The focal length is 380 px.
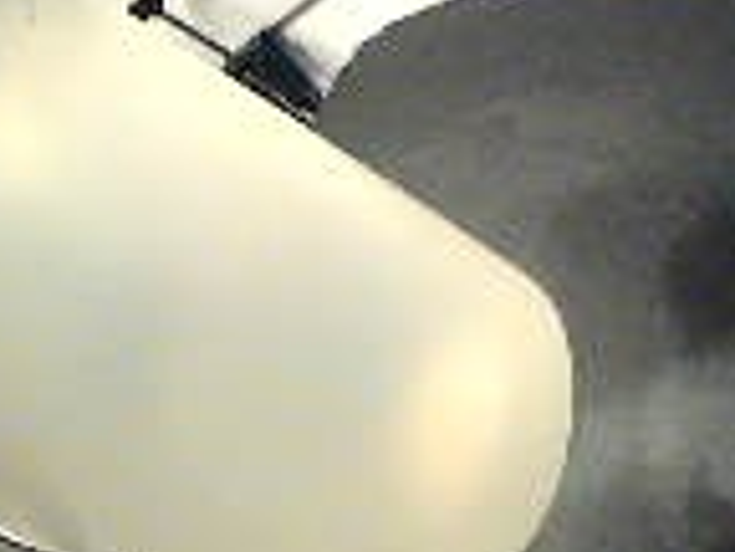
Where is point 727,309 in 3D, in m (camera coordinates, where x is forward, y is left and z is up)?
(0.188, -0.241, -0.021)

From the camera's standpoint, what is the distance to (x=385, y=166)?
560 mm

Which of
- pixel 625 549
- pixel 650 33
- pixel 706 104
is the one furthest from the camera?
pixel 650 33

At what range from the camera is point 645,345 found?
0.23 m

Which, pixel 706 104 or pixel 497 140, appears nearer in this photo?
pixel 706 104

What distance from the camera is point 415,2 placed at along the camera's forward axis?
0.73 metres

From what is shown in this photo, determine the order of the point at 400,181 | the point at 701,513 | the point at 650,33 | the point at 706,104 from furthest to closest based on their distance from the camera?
the point at 400,181
the point at 650,33
the point at 706,104
the point at 701,513

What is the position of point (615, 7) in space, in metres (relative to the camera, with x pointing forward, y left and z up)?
(0.365, -0.276, 0.355)

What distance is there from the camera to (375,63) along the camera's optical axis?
29.20 inches

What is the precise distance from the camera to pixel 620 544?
192 mm

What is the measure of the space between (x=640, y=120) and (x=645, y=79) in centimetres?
5.8

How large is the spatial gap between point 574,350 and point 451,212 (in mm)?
216

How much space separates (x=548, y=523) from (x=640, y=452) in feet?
0.30

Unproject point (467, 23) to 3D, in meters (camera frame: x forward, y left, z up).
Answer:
(0.579, -0.133, 0.428)

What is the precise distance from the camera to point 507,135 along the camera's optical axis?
16.10 inches

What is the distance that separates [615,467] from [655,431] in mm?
40

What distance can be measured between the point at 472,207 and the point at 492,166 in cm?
5.3

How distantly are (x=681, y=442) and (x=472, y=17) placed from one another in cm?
67.8

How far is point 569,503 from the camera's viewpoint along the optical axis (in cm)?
23.1

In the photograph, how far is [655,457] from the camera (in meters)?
0.20

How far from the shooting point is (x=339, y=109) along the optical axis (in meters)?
0.76

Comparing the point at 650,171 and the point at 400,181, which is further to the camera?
the point at 400,181
